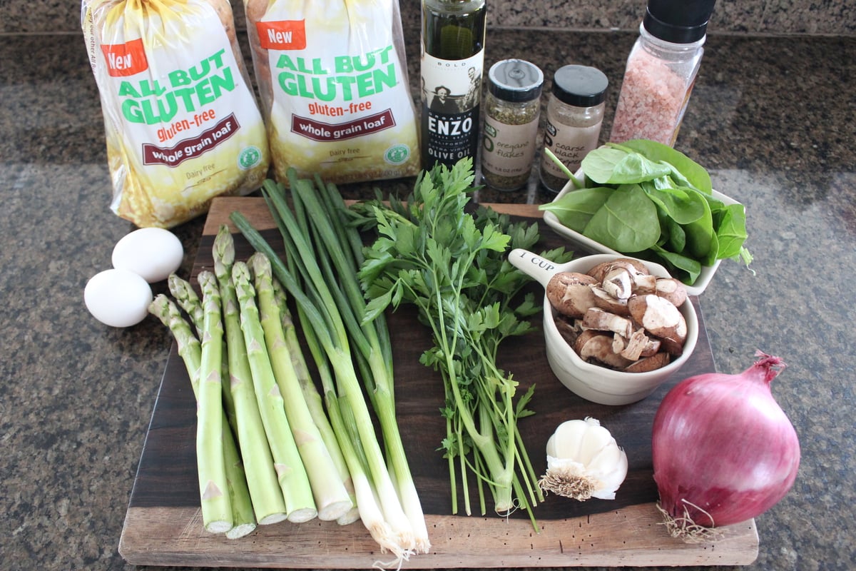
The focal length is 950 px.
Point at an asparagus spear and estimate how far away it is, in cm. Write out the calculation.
Location: (245, 395)
Endpoints: (220, 228), (269, 523)
Apparent size = √((269 - 220)² + (523 - 228)²) = 299 px
Actual size ≈ 18.7 cm
Depth = focal length · actual size / apparent size = 950 · 18.7 / 299 = 59.4 cm
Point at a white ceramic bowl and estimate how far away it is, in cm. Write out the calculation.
Location: (602, 248)
Endpoints: (543, 215), (718, 264)
Apparent size = √((718 - 543)² + (264 - 215)²) = 182 px
Actual size ≈ 12.3 cm
Depth = focal length · actual size / apparent size = 950 · 12.3 / 182 = 64.2 cm
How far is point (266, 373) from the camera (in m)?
0.61
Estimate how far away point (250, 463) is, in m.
0.57
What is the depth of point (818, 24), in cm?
88.7
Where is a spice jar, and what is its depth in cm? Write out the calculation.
Location: (510, 123)
Endpoints: (503, 189), (517, 59)
Apparent size = √((517 - 503)² + (189 - 59)²) = 131 px
Actual size ≈ 9.6 cm
Depth = focal length · actual size / apparent size = 950 · 9.6 / 131 = 69.6 cm
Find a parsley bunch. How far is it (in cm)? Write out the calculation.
Location: (461, 318)
Endpoints: (423, 172), (510, 511)
Apparent size = √((510 - 423)² + (511 - 172)²) = 350 px
Actual size ≈ 22.9 cm
Depth = focal length · actual size / apparent size = 950 · 22.9 / 350 = 62.2 cm
